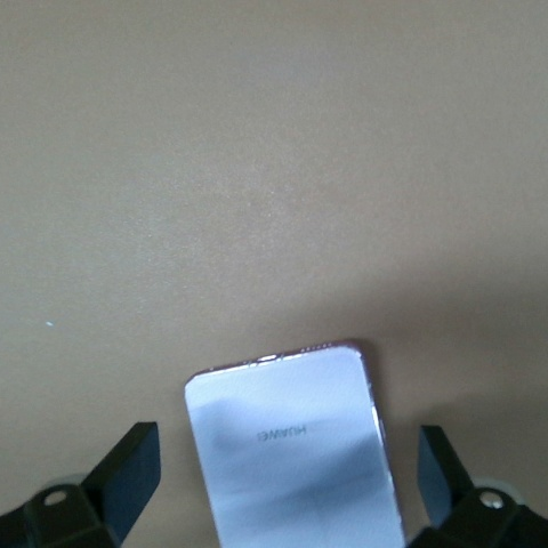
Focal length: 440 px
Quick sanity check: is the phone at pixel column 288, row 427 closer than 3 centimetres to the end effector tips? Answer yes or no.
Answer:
Yes
